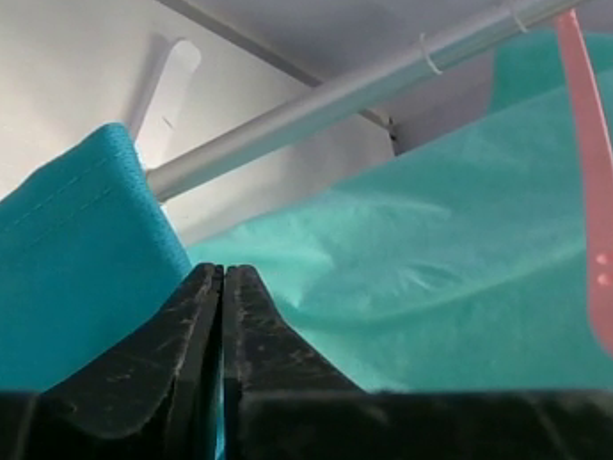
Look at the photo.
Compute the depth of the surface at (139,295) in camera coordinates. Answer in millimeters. About 153 mm from the camera.
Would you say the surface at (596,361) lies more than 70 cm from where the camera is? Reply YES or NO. NO
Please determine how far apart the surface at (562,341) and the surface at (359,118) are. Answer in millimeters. Around 435 mm.
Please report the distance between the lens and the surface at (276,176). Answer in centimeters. That's 69.2 cm.
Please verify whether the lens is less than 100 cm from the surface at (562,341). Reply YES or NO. YES
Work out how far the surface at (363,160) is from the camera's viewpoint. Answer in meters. Looks like 0.870 m.
